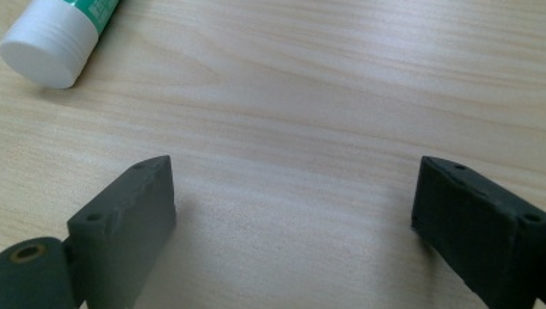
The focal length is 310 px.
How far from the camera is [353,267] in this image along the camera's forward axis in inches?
3.83

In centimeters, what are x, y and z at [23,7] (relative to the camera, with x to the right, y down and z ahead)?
(-12.9, -7.6, 15.5)

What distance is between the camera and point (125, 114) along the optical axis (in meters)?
0.124

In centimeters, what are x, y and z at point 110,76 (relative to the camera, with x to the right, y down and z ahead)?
(-7.2, -3.5, 13.4)

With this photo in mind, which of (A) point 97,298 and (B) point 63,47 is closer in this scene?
(A) point 97,298

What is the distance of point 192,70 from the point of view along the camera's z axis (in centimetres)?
13.6

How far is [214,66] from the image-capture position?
0.137m

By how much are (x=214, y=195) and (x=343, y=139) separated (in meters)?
0.054

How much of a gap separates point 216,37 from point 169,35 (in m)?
0.023

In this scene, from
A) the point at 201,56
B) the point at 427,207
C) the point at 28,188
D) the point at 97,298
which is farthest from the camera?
the point at 201,56

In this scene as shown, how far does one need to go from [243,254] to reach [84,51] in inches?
4.20

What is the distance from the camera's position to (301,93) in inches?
5.14

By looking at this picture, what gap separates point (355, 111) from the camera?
0.415ft

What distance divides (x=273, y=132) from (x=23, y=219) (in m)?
0.093

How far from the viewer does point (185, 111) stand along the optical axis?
0.125 metres

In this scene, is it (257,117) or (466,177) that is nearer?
(466,177)

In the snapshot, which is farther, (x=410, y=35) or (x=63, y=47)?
(x=410, y=35)

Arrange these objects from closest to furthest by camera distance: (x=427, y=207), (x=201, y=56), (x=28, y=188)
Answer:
(x=427, y=207) < (x=28, y=188) < (x=201, y=56)

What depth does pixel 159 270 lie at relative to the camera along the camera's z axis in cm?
9.6

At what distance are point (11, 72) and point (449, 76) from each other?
7.70 inches

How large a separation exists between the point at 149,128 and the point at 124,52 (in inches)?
1.83

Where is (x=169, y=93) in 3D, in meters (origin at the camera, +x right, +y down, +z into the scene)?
(-0.044, -0.026, 0.130)

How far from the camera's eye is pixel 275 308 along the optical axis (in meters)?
0.091
